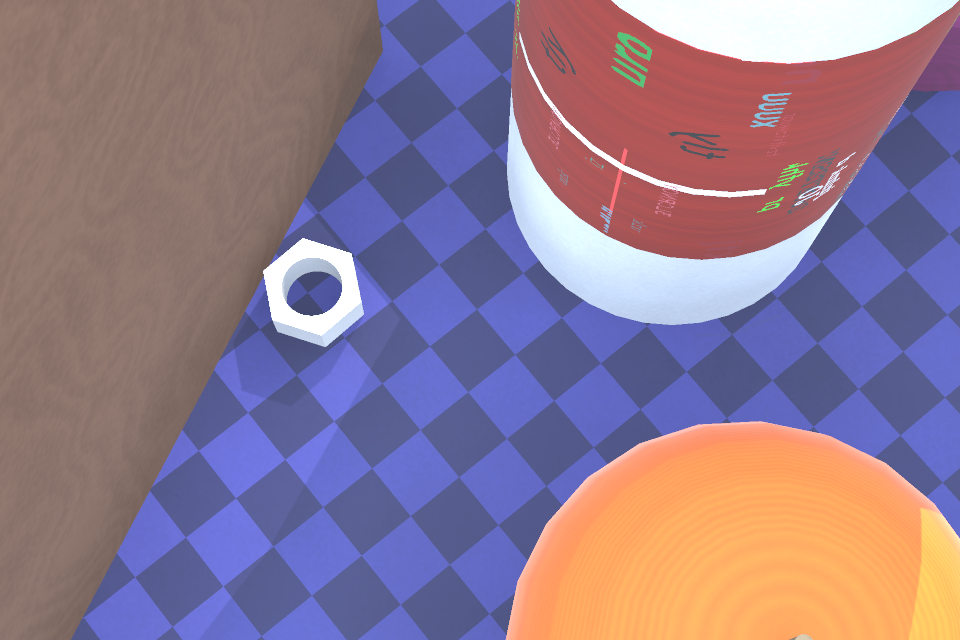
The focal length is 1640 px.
The photo places pixel 258,432 at a depth of 29.4 centimeters.
Between pixel 865,474 and the nut @ 303,264, the one more in the foreground is pixel 865,474.
In this image, pixel 887,246 is behind pixel 125,439 by roughly 4.0 centimeters.
Of pixel 951,79 and pixel 745,543, the one farther from the camera is pixel 951,79.
The distance from the camera to pixel 768,217 is 24.5 centimeters.
